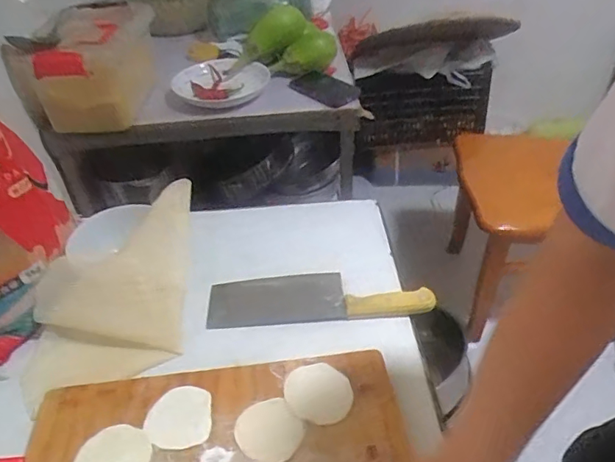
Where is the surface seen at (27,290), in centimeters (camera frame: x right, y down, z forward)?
(-34.2, 7.3, 63.5)

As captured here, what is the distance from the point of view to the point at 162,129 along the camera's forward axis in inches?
41.24

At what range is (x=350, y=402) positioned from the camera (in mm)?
544

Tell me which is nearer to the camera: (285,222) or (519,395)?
(519,395)

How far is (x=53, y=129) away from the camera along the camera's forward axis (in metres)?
1.06

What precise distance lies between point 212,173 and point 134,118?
29.2cm

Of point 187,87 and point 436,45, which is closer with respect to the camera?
point 187,87

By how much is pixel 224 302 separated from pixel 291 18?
0.75m

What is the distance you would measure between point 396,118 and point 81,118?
1.14 metres

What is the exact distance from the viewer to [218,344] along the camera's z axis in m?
0.65

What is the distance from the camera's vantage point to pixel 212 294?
2.298 feet

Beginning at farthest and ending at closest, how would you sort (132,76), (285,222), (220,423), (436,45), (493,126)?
1. (493,126)
2. (436,45)
3. (132,76)
4. (285,222)
5. (220,423)

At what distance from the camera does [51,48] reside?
90.0 cm

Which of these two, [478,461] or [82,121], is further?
[82,121]

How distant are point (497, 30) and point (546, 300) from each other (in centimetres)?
160.1

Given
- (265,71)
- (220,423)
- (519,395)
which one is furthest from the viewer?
(265,71)

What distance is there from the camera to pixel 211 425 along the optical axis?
21.03 inches

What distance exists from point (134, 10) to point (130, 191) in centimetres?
42.9

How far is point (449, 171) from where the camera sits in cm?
207.0

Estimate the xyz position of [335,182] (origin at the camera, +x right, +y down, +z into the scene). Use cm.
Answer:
(7.1, -12.6, 134.2)

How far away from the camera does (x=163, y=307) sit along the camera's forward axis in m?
0.65

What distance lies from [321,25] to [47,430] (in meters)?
1.19

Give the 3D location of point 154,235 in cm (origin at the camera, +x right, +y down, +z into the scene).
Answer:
(-22.1, 0.6, 75.2)
